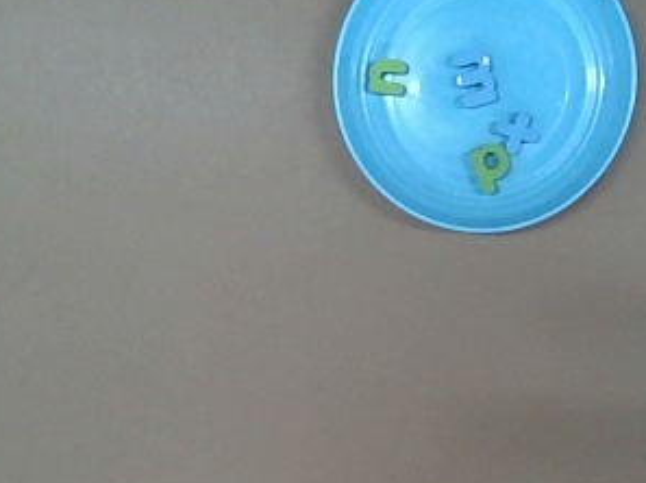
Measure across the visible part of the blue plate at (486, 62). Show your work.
Physical span ≈ 19.7 cm
Edge pixels: (336, 77), (636, 77)
Span in the image = 636 − 336 = 300 px
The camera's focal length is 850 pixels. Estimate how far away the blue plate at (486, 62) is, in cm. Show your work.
Distance from the camera = focal length × physical span ÷ span in the image = 850 × 19.7 ÷ 300 = 55.8 cm
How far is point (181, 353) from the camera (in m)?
0.617
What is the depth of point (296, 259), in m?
0.603
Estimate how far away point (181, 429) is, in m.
0.626
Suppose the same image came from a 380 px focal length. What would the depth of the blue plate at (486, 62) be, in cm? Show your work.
Distance from the camera = focal length × physical span ÷ span in the image = 380 × 19.7 ÷ 300 = 25.0 cm
